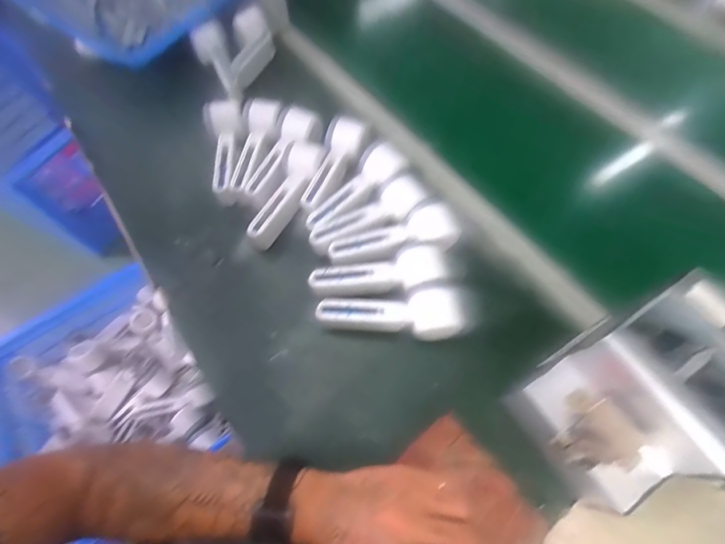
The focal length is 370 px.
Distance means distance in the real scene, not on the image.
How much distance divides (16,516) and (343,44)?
90.0 cm

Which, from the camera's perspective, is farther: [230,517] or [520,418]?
[520,418]

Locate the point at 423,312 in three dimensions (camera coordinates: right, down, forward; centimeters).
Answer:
(6.9, 4.6, 42.5)

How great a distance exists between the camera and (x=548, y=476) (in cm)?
39.4

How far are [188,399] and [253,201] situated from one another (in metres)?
0.490

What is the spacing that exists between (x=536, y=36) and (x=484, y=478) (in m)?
1.124

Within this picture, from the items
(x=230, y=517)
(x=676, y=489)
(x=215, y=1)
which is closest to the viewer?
(x=230, y=517)

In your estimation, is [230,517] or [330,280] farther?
[330,280]

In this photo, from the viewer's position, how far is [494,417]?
42.9cm

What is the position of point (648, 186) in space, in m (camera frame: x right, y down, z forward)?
(0.554, -0.166, 0.726)

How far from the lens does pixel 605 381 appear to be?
1.094 feet

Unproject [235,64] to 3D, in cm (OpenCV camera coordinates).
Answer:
(-19.8, -32.4, 58.4)

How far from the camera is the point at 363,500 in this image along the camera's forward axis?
0.297 metres

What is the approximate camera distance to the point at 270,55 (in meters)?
0.637

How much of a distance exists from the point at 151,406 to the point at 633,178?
1.067 metres

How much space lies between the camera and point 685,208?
707mm

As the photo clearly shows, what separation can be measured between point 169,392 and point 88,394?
166mm

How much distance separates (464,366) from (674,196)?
1.976 feet

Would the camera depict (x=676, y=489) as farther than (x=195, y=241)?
No

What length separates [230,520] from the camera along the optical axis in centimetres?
31.8

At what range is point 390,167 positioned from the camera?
502 mm

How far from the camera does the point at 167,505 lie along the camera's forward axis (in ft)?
1.044

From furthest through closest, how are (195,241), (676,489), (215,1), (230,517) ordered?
(215,1) > (195,241) > (676,489) > (230,517)
